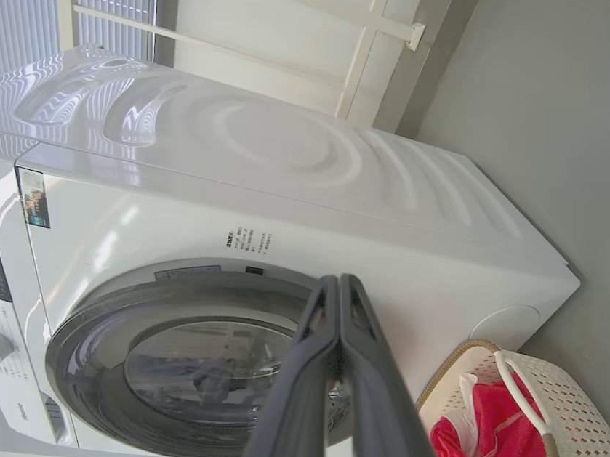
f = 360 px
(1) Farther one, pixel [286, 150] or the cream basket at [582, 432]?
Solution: Pixel [286, 150], by depth.
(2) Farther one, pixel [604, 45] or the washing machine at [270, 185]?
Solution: Pixel [604, 45], by depth.
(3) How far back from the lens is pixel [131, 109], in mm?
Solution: 560 millimetres, roughly.
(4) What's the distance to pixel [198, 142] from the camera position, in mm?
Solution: Maybe 533 millimetres.
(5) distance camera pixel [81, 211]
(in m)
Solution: 0.400 metres or so.
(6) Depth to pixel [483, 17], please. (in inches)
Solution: About 40.9 inches.
